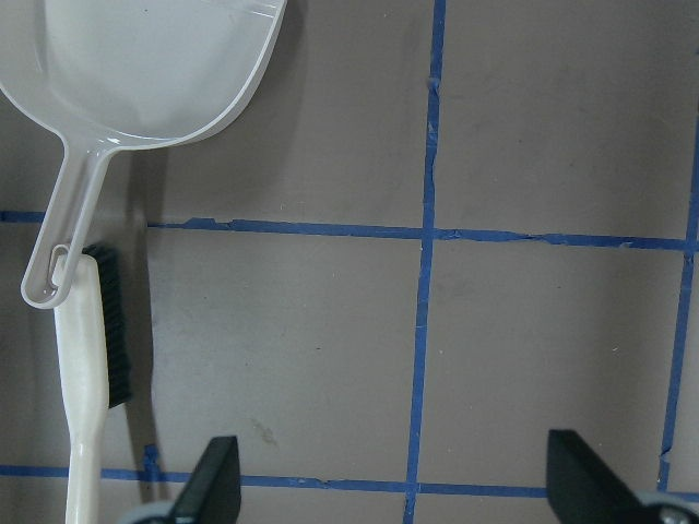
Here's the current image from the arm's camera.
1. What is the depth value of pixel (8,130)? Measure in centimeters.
around 43.6 cm
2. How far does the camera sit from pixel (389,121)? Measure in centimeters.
around 43.3 cm
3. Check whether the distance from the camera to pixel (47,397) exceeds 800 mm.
nope
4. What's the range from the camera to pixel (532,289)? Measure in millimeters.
around 451 mm
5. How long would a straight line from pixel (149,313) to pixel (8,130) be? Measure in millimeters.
around 198 mm
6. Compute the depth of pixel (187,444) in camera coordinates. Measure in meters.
around 0.468 m
